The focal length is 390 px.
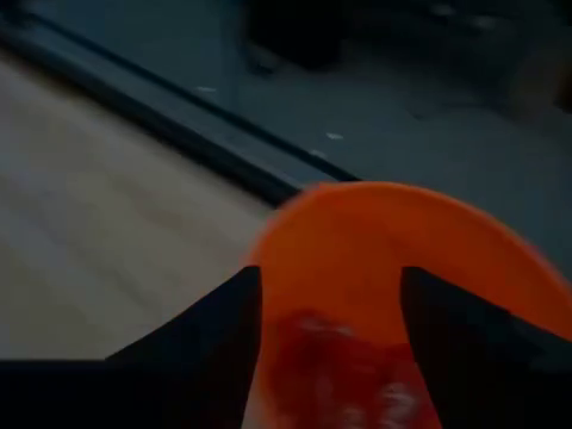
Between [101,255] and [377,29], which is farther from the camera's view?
[377,29]

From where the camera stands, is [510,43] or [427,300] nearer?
[427,300]

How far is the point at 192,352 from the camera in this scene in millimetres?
61

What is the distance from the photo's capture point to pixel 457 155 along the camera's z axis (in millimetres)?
1837

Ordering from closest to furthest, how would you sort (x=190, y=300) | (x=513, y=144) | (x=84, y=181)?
(x=190, y=300) → (x=84, y=181) → (x=513, y=144)

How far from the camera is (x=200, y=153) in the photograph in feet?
1.165

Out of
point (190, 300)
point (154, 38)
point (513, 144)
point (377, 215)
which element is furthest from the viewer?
point (154, 38)

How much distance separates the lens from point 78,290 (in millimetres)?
262

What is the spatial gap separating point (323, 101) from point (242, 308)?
6.726 ft

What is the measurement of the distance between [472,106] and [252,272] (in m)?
2.415

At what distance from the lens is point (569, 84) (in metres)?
2.545

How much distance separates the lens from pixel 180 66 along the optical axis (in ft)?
6.944

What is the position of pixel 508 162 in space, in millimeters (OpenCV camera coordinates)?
(1084, -253, 1846)

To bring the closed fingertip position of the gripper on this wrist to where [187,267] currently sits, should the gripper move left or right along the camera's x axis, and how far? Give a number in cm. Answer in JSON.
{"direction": "left", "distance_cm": 8.6}

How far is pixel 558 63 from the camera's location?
105.83 inches

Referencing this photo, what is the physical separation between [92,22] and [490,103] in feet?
7.950

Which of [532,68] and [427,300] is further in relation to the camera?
[532,68]

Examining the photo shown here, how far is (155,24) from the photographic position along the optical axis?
2438 millimetres

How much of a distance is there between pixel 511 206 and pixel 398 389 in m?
1.687

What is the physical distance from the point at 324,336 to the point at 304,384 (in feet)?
0.097

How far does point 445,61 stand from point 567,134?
88.0 centimetres

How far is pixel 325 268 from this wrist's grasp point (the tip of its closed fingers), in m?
0.109

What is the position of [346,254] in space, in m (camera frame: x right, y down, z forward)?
(0.034, 0.023, 0.217)

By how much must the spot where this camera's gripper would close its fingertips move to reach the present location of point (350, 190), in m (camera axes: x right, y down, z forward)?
(0.018, -0.032, 0.087)

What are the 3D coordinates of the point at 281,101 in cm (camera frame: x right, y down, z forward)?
(-2.0, -57.3, 198.3)

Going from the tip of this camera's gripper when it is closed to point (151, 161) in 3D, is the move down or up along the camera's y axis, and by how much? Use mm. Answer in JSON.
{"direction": "up", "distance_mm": 68}

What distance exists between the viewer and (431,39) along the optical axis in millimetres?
2690
